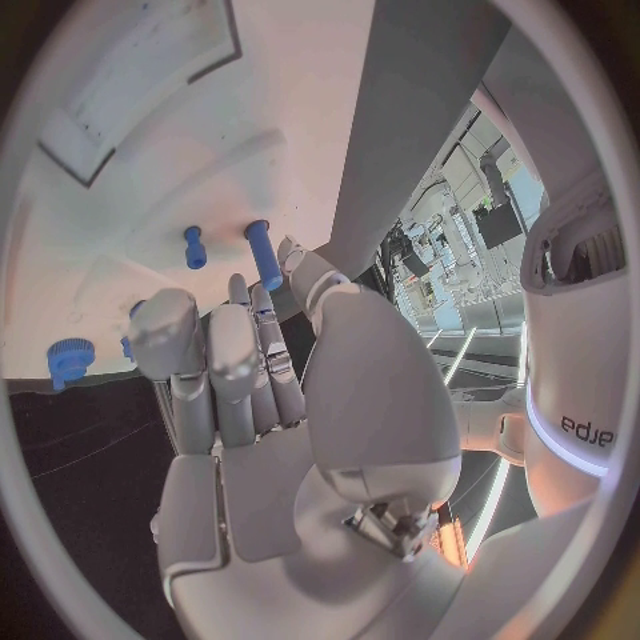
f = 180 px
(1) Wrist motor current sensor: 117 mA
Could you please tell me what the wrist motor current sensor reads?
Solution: It reads 117 mA.
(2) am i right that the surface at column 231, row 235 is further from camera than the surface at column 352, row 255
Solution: no
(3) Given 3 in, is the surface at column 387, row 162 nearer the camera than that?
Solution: no
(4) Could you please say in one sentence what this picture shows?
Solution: The picture shows a robotic hand held close to a pale surface fitted with blue pegs and knobs, seen through a wide, round camera view.
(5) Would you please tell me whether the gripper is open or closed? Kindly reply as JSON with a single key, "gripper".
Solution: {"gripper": "open"}
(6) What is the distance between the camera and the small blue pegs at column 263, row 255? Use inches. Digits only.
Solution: 4.9
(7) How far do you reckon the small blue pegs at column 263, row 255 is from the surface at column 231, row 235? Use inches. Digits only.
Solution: 1.3
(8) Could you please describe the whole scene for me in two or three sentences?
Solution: A pale robotic hand with jointed fingers reaches towards a light-coloured surface that has several blue parts sticking out of it. To the right is a rounded white robot part with a glowing light strip and some lettering. Beyond it is an indoor space with equipment and bright strips of light along a dark floor.
